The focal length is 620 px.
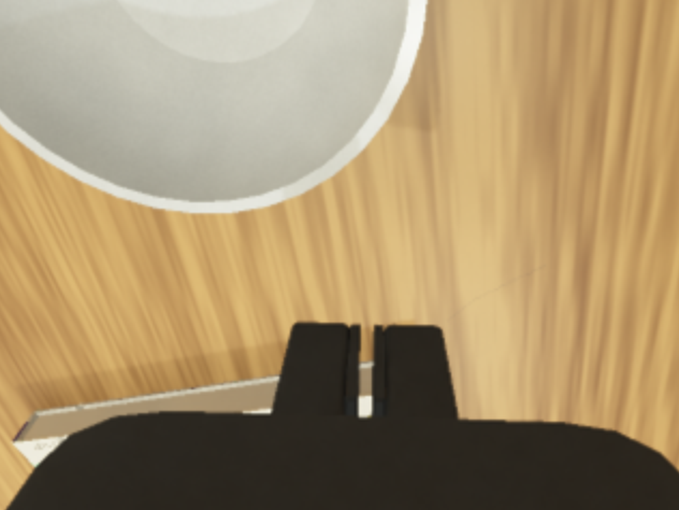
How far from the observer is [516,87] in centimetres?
14.8

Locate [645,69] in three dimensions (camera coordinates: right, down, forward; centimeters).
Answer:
(7.2, -4.4, 14.0)

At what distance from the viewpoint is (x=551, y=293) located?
0.602 feet

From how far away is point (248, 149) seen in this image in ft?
0.485

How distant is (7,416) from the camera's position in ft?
0.883

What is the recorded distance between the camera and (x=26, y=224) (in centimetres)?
20.2

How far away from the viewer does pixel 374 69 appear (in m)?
0.126

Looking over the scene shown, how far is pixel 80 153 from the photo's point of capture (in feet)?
0.470

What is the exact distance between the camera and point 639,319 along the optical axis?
0.184 meters

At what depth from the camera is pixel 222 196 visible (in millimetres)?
141
